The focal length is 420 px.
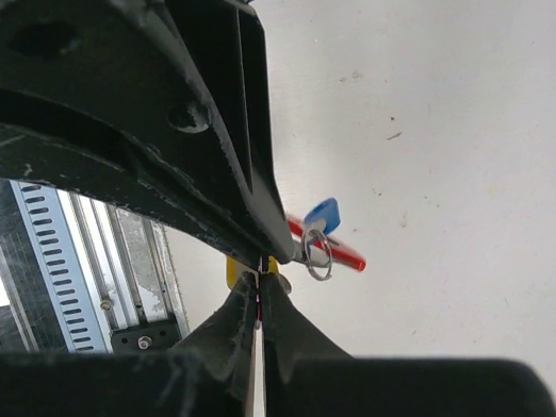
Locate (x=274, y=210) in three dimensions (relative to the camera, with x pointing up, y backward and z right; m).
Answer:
(-0.001, -0.129, -0.001)

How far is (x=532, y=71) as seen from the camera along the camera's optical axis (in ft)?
1.322

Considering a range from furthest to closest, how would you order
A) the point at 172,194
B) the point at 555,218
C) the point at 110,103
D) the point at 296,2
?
the point at 555,218
the point at 296,2
the point at 172,194
the point at 110,103

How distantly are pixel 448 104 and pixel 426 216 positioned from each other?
0.110 m

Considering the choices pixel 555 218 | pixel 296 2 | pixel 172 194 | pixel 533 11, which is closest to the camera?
pixel 172 194

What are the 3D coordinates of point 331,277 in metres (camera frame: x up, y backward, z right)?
(-0.072, -0.429, 0.055)

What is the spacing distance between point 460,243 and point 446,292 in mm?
56

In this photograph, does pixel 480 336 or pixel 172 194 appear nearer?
pixel 172 194

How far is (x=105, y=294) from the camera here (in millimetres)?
411

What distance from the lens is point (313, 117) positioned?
1.280 ft

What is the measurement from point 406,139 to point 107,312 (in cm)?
34.5

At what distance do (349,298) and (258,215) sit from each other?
0.344m

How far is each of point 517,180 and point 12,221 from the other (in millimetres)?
499

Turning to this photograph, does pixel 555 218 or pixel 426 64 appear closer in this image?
pixel 426 64

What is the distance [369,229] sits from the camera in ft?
1.383

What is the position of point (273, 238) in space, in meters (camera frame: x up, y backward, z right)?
(-0.009, -0.127, -0.002)

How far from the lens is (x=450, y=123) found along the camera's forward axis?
0.406 m

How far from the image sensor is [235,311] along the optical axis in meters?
0.100

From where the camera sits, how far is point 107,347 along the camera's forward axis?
1.389 ft

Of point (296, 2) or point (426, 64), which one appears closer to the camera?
point (296, 2)

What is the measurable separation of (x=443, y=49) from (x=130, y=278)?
0.371m

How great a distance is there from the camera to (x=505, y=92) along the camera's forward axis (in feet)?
1.328

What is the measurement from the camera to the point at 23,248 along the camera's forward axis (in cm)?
39.0
